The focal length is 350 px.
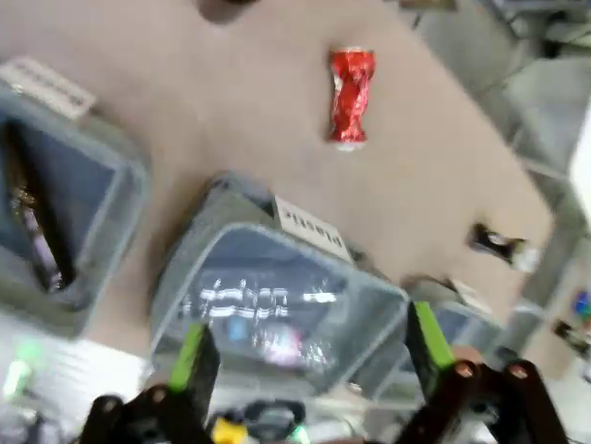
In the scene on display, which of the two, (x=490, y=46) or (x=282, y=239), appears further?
(x=490, y=46)

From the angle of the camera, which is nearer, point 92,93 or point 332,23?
point 92,93

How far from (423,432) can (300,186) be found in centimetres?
39.3

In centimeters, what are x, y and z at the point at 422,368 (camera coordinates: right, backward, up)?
(4.6, -11.3, -5.2)

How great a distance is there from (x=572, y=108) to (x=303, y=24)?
178.7cm

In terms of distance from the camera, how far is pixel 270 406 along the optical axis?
728 millimetres

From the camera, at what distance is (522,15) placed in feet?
5.17

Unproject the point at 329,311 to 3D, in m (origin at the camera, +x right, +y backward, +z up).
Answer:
(0.052, -0.520, -0.136)

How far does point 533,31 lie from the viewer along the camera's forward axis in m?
1.65

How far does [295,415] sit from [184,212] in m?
0.60

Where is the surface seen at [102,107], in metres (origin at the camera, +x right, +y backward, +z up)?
(-0.211, -0.331, 0.127)

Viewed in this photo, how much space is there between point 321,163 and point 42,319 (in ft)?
1.30

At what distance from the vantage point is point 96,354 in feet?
1.81

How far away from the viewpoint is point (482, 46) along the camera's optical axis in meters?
1.56

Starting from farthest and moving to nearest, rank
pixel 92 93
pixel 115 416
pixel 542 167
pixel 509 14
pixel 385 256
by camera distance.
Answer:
pixel 509 14 > pixel 542 167 > pixel 385 256 > pixel 92 93 > pixel 115 416

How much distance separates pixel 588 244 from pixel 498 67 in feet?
5.92

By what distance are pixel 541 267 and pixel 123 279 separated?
9.549 ft

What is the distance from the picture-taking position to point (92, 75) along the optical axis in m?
0.32

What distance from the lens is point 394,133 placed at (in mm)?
478

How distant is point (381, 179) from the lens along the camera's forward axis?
1.623ft

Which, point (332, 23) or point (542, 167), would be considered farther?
point (542, 167)

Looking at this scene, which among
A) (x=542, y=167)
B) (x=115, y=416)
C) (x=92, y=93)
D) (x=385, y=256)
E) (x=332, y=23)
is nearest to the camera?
(x=115, y=416)

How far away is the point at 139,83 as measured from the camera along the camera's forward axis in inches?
13.34
